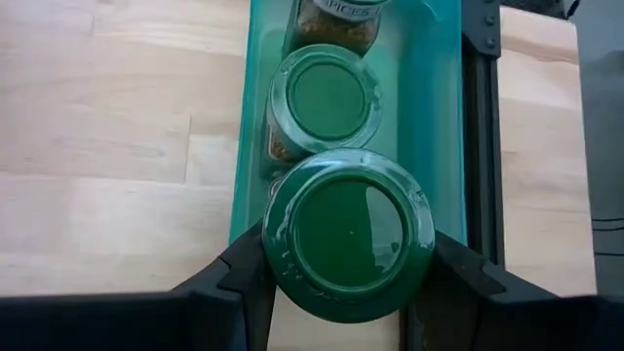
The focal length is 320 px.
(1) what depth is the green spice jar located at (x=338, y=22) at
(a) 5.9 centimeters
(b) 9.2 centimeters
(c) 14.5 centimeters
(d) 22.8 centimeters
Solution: (c)
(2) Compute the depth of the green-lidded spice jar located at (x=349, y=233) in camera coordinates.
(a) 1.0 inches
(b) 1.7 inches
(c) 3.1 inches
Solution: (c)
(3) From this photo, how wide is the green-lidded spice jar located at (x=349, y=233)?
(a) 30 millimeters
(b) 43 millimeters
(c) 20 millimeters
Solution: (b)
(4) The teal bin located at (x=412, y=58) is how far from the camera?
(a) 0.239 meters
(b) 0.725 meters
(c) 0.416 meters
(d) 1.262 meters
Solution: (a)
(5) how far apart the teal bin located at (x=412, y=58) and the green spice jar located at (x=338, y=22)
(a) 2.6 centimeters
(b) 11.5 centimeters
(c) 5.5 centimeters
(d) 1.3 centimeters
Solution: (b)
